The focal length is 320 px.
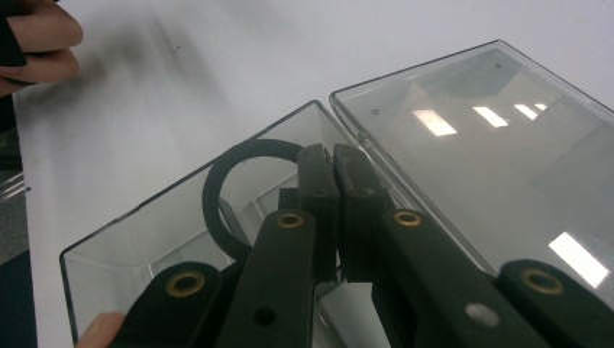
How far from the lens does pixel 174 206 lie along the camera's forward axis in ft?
0.443

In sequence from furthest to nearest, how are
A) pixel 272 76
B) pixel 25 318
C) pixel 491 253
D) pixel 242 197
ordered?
pixel 25 318, pixel 272 76, pixel 242 197, pixel 491 253

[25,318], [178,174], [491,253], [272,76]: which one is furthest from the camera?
[25,318]

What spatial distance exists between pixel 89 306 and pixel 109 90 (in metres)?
0.169

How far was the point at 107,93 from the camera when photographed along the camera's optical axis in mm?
228

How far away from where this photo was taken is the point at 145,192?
18.3cm

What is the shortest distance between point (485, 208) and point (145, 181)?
0.184 meters

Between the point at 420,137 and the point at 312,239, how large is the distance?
123mm

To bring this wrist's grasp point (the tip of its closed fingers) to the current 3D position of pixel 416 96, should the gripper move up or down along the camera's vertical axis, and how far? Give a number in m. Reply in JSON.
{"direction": "up", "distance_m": 0.051}

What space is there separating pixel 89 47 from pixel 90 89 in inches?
2.00

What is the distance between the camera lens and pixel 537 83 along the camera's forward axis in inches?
6.77

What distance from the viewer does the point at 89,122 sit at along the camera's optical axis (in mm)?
218

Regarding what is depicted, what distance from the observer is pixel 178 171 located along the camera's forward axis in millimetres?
185

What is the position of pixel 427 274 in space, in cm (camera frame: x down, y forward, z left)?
(1.8, 5.5, -2.1)

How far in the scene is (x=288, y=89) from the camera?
0.201m

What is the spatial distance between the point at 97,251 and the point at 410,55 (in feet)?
0.646

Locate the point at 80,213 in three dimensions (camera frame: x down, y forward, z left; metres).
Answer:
(0.024, 0.185, 0.134)

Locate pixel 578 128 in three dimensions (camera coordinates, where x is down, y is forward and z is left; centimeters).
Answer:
(-2.3, 15.6, -13.6)

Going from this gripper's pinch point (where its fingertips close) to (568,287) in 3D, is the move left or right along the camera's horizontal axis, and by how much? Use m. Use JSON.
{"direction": "right", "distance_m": 0.037}

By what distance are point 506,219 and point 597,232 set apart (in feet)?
0.114

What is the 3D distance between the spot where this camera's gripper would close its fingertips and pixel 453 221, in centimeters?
7.0

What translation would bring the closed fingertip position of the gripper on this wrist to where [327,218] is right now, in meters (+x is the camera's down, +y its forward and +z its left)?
(0.005, -0.033, 0.003)

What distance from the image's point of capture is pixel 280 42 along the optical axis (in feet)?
0.728

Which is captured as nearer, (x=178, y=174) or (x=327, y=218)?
(x=327, y=218)

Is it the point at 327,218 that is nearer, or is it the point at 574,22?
the point at 327,218

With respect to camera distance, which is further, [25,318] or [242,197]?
[25,318]

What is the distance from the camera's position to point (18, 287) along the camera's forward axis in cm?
24.5
